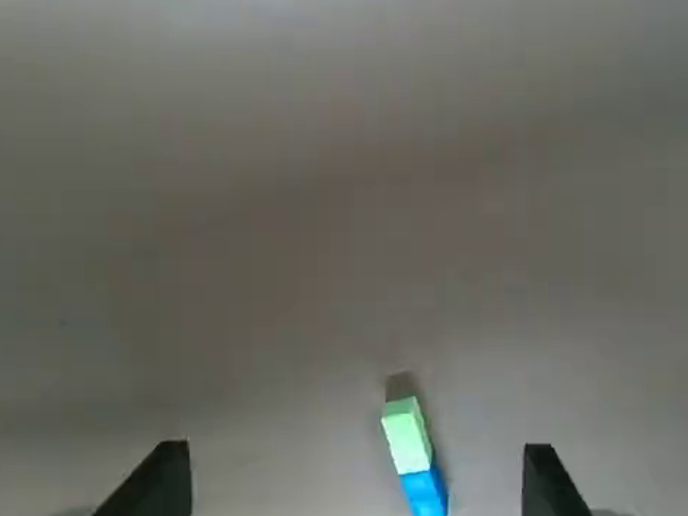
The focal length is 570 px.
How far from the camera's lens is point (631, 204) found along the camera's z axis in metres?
0.28

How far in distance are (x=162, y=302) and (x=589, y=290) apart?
25.3 centimetres

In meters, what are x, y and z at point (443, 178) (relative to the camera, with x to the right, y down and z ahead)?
(0.054, -0.043, 0.301)

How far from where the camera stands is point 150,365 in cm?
37.3

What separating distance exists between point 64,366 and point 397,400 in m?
0.22

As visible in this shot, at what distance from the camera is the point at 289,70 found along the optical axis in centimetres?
30.3

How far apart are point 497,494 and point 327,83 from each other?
26.8 cm

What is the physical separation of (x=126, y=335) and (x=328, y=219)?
156 millimetres

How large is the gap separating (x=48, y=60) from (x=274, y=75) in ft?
0.43

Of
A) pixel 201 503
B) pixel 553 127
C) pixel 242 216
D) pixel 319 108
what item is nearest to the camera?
pixel 553 127

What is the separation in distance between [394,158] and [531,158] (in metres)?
0.07

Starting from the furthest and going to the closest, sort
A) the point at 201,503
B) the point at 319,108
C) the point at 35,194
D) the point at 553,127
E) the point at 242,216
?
the point at 201,503 > the point at 35,194 > the point at 242,216 > the point at 319,108 > the point at 553,127

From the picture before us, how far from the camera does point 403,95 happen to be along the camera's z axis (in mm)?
294

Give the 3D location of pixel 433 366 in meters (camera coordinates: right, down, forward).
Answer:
(0.054, 0.065, 0.333)

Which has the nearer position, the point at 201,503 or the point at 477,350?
the point at 477,350

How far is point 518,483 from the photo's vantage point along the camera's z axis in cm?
34.2

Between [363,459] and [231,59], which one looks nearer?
[231,59]

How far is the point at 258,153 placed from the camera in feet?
1.05

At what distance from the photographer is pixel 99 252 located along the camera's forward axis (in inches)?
14.06

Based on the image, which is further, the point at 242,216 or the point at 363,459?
the point at 363,459

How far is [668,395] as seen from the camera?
0.31 m

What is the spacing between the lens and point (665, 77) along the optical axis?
0.869ft

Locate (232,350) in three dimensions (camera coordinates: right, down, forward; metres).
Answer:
(-0.069, 0.058, 0.358)
